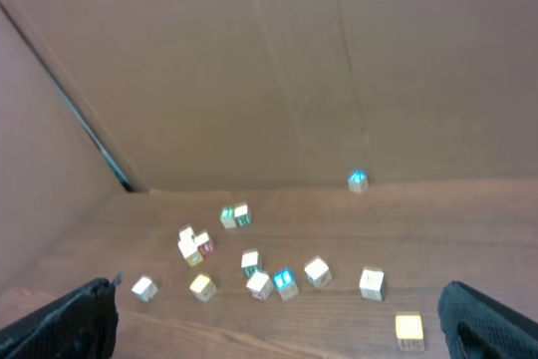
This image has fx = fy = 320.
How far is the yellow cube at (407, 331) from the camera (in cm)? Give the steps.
Actual size ≈ 3.2 cm
Edge pixels: (396, 331), (422, 331)
Size in the image = 422 − 396 = 26 px
Distance = focal length × actual size ÷ size in the image = 320 × 3.2 ÷ 26 = 39.4 cm
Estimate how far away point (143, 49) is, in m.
0.730
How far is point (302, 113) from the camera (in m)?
0.667
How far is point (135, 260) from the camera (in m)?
0.750
